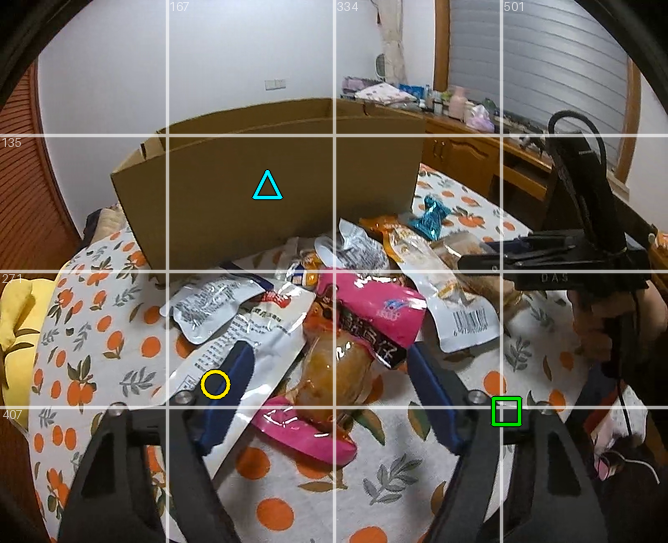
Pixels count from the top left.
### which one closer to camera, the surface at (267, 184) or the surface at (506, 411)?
surface at (506, 411)

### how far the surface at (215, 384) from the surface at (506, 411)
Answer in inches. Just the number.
3.9

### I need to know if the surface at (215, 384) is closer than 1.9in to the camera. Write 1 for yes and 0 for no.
0

